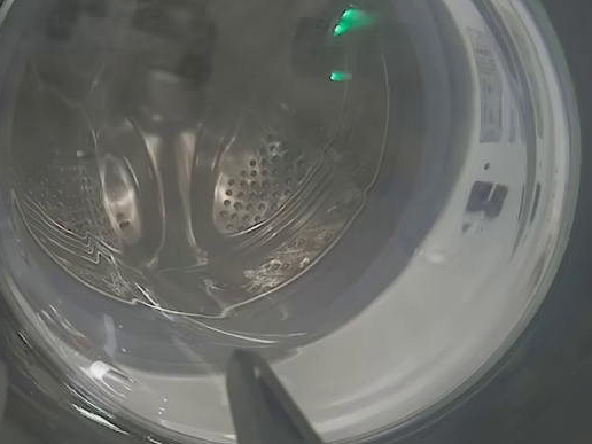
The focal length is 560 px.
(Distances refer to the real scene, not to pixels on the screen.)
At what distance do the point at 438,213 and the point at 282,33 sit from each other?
162mm

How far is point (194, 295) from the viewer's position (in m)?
0.43

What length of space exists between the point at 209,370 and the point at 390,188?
179 millimetres

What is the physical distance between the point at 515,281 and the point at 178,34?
0.927 ft

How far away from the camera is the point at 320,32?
37.3cm

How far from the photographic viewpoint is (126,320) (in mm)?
401

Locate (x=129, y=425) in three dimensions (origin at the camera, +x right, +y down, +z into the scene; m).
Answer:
(-0.108, 0.137, 0.362)

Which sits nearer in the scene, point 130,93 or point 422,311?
point 130,93

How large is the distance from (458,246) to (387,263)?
0.05 metres

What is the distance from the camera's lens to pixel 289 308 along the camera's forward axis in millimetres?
440

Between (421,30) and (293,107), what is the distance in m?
0.08

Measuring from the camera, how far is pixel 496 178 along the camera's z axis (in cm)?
42.8

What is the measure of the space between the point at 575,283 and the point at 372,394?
0.523 feet

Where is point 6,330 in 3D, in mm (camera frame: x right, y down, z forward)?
(-183, 70, 333)

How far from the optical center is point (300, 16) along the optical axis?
36.5 centimetres

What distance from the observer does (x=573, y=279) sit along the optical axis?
393 millimetres

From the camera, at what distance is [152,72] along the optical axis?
0.36m

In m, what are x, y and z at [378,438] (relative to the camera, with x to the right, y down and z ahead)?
(0.059, 0.161, 0.442)

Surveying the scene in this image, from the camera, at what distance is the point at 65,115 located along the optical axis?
0.35 m

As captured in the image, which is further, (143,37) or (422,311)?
(422,311)
